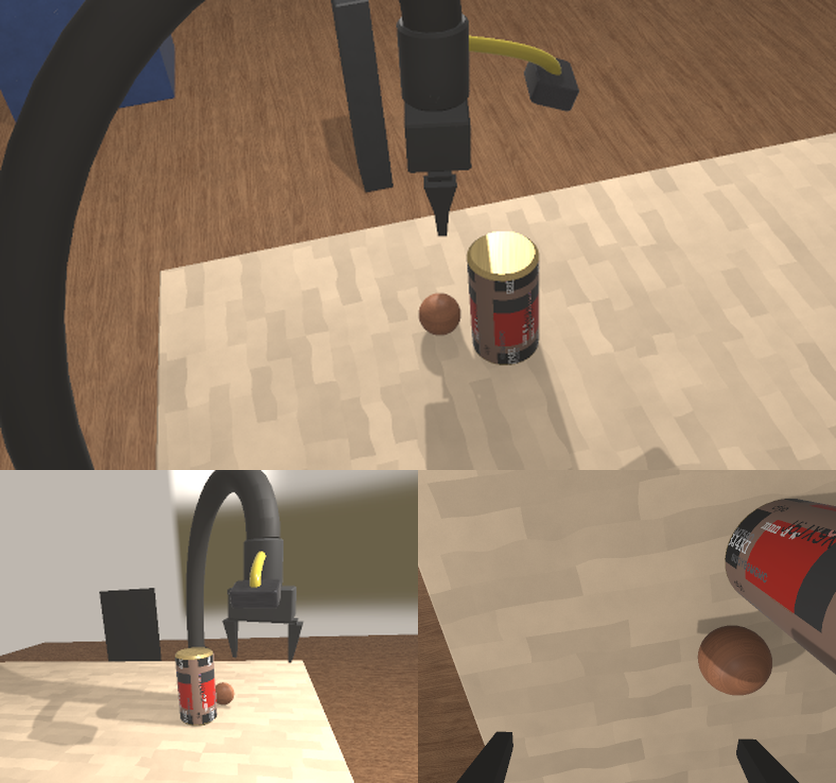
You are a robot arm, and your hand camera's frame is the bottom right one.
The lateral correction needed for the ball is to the right.
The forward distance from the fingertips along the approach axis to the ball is 62 mm.
